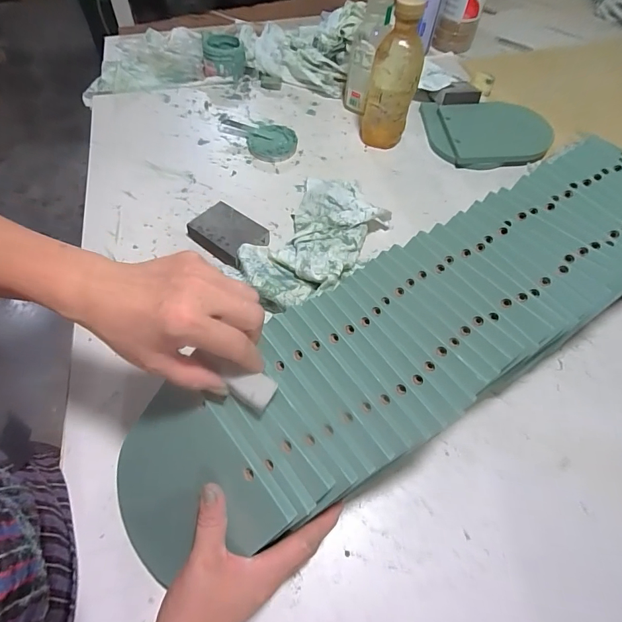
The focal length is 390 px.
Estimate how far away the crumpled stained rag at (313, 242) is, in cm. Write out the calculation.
Edges: (362, 195), (259, 299)
True size ≈ 19.9 cm
Apparent size = √((362 − 259)² + (299 − 195)²) = 146 px
Distance from the camera = focal length × true size ÷ apparent size = 390 × 19.9 ÷ 146 = 53.2 cm
